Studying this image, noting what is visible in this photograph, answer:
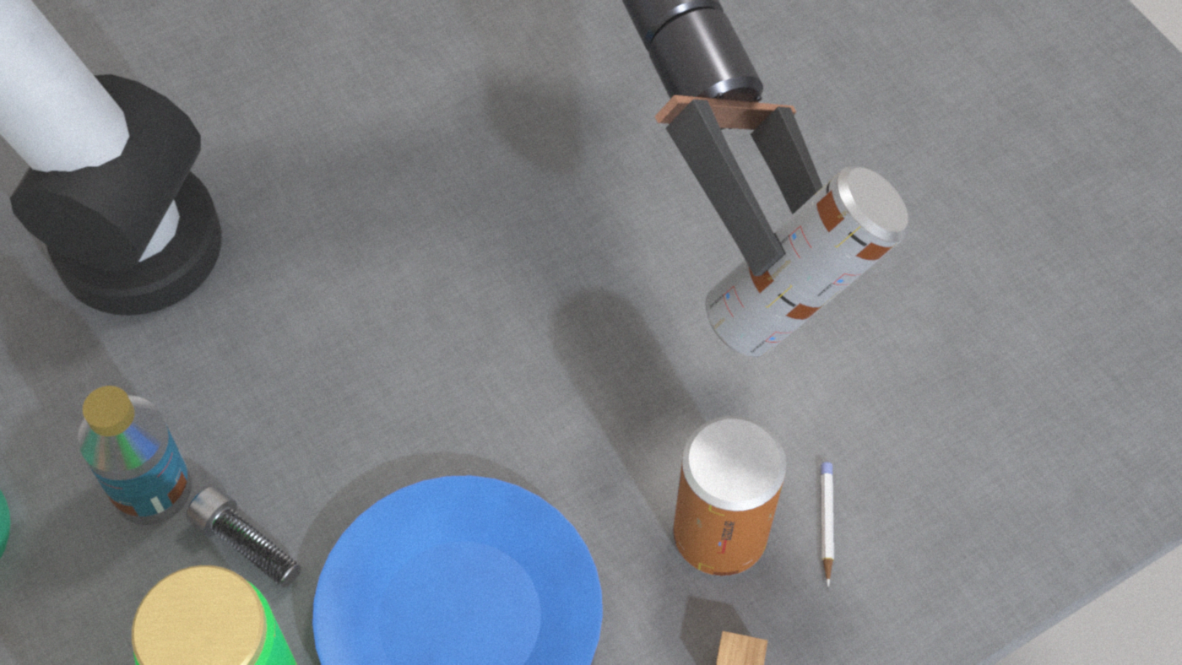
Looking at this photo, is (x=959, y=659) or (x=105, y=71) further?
(x=105, y=71)

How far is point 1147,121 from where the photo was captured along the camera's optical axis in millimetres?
1312

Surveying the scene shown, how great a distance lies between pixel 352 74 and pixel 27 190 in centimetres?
31.5

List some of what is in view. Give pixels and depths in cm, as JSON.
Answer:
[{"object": "bolt", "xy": [240, 534], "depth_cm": 110.4}, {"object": "can", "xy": [810, 262], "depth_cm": 93.4}]

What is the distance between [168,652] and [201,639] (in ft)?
0.065

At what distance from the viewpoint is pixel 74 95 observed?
1077mm

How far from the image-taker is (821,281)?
3.083ft

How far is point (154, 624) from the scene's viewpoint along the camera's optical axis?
0.948 meters

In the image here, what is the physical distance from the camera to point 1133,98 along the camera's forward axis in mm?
1324

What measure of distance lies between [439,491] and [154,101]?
34.1 centimetres

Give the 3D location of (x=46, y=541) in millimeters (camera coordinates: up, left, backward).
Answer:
(-145, 379, -1126)

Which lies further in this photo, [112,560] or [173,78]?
[173,78]

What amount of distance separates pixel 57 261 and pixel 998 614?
722 mm

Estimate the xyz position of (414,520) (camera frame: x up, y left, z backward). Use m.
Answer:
(-0.130, 0.122, -1.122)

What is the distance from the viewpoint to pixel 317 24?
1.356 metres

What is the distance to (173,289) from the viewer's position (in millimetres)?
1202

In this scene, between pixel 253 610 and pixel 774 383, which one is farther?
pixel 774 383

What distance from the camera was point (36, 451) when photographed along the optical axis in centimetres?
116.0
